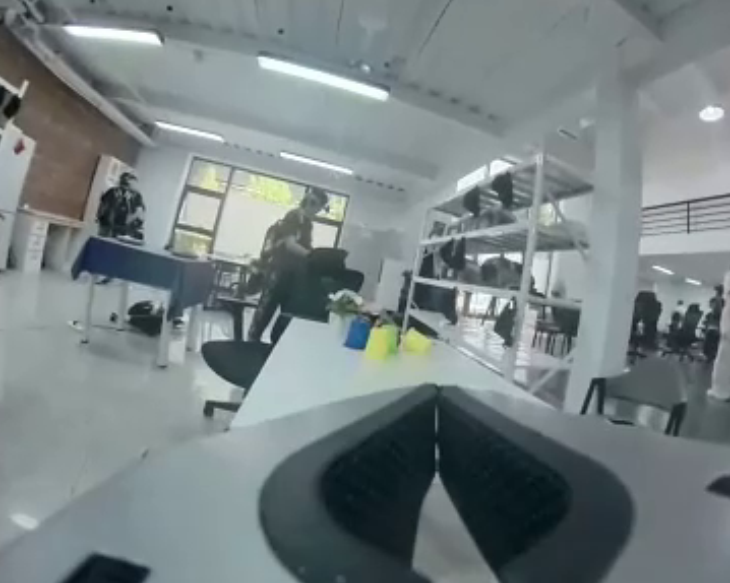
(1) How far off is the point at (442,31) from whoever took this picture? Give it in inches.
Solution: About 72.0 in from the camera.
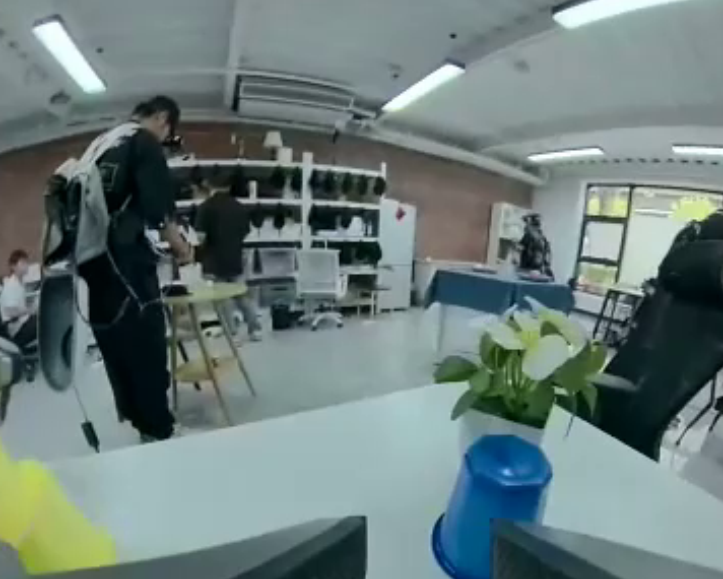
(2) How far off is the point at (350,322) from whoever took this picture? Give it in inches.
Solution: About 153.0 in from the camera.
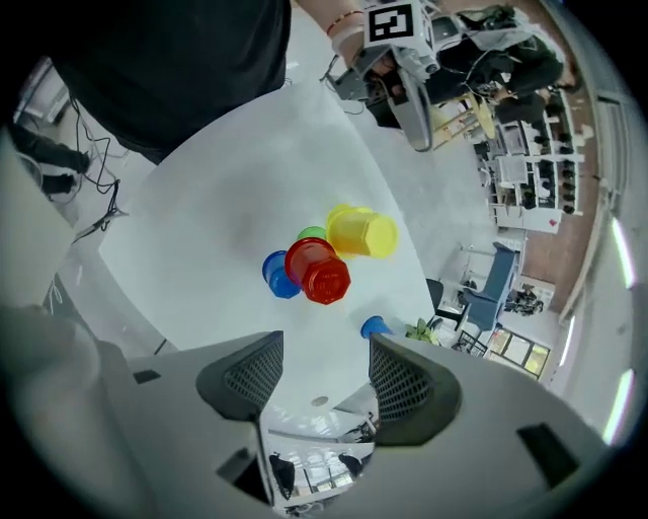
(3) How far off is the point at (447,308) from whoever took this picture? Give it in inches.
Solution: About 76.8 in from the camera.
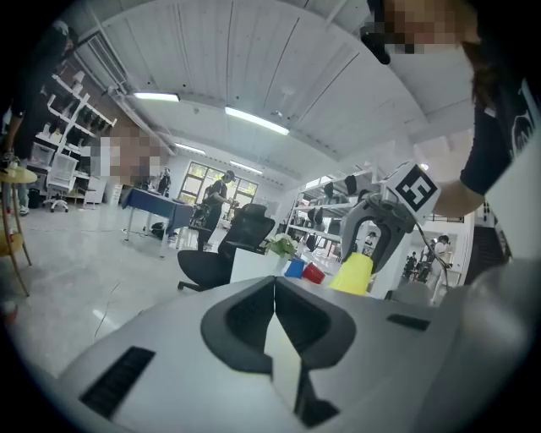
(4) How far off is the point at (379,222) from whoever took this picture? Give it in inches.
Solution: About 7.3 in from the camera.
